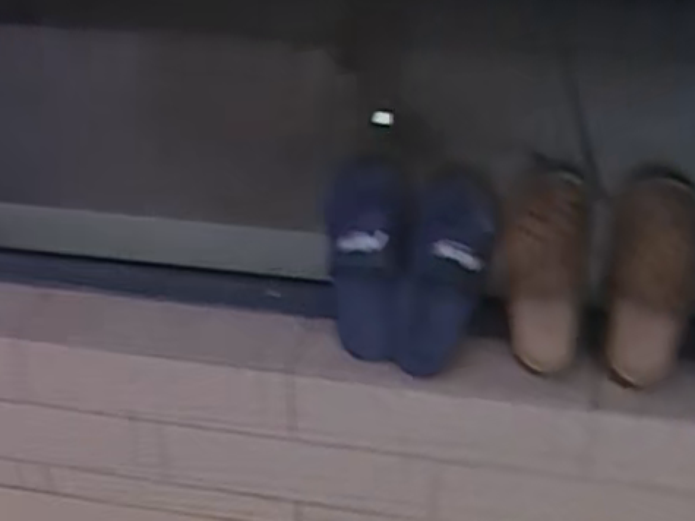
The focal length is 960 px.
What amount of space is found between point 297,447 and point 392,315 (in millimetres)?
267

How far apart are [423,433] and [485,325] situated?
0.20 m

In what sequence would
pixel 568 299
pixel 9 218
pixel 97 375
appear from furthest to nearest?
pixel 9 218 > pixel 97 375 > pixel 568 299

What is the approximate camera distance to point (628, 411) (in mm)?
1269

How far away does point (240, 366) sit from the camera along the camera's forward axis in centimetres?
135.9

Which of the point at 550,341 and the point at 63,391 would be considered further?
the point at 63,391

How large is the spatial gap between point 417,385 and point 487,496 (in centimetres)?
20.4

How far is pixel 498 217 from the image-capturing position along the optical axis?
1.24m

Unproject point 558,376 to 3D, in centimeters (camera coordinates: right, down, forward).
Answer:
(28.4, 15.7, 128.7)

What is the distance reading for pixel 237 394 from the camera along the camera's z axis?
138.0cm

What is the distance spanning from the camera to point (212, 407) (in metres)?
1.41

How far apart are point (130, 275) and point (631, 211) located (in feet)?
2.46

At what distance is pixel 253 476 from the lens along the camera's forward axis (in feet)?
4.80

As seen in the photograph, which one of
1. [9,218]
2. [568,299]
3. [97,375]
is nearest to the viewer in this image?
[568,299]

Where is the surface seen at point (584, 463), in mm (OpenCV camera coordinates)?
(327, 280, 1317)

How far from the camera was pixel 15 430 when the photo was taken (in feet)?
4.93

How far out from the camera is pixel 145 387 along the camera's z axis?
1.40 m

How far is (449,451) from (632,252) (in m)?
0.38

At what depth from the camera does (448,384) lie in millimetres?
1318

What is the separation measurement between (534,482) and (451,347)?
22.8cm

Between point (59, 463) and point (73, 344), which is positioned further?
point (59, 463)

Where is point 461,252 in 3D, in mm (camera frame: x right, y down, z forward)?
(146, -10, 1222)

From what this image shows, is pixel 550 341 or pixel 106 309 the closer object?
pixel 550 341
